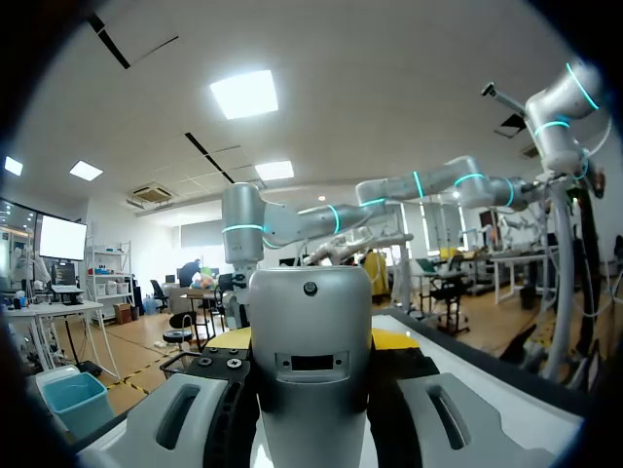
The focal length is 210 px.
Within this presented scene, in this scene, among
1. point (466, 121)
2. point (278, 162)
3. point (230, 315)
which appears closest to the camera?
point (230, 315)

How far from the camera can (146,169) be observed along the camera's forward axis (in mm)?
2275

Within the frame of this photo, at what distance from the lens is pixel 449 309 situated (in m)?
1.889

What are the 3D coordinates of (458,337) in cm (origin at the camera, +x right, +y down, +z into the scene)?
(153.6, 104.9, 166.4)

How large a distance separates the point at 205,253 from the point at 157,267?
1555 millimetres

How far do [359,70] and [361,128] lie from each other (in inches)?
39.22

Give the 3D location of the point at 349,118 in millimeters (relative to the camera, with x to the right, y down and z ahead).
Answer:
(407, -1479, 2156)

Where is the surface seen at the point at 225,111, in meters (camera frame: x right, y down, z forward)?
(-0.938, -1.335, 1.674)

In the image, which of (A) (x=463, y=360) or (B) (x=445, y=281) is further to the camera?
(B) (x=445, y=281)

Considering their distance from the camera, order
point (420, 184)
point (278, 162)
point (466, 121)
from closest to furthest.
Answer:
point (420, 184), point (466, 121), point (278, 162)

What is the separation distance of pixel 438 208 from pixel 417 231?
87.2 centimetres

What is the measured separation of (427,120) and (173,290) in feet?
18.032

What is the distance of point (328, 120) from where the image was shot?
85.95 inches

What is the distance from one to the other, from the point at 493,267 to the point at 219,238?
7.217 m

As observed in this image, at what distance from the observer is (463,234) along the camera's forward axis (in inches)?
168.95

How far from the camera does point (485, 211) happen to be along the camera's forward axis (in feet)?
14.296

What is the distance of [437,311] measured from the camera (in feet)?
8.578

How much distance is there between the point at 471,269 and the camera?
384.6 cm

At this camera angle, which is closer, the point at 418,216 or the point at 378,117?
the point at 378,117

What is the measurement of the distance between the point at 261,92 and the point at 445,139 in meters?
2.718

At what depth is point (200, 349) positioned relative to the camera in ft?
6.276

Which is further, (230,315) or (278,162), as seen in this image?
(278,162)

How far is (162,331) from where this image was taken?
8.250 ft
